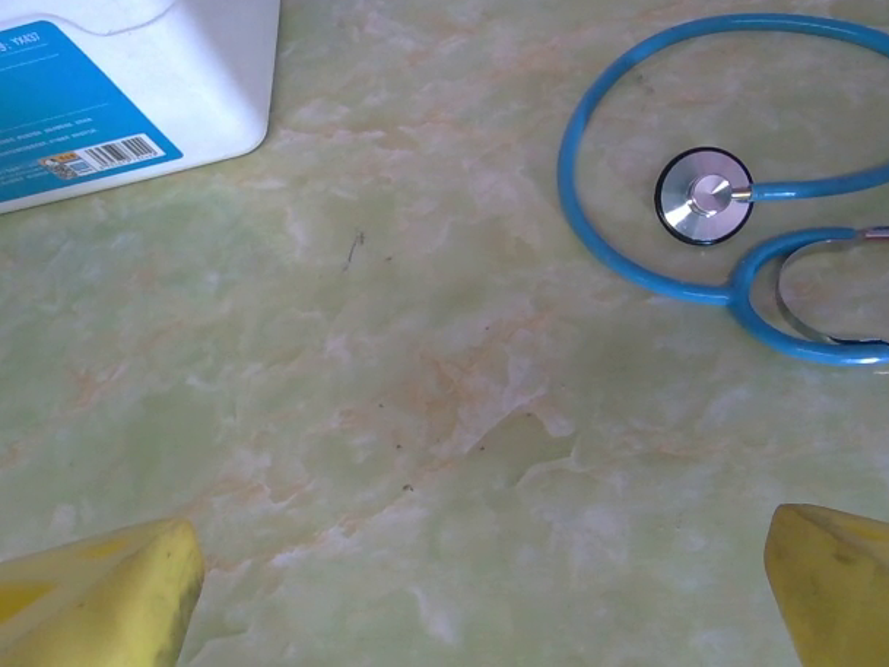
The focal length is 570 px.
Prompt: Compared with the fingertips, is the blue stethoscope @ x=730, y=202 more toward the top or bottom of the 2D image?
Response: top

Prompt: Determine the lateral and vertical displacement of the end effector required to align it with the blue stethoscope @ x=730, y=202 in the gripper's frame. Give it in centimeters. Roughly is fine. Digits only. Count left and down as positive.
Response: [-12, -1]

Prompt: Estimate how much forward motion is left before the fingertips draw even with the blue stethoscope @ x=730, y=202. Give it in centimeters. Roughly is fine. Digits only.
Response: 19

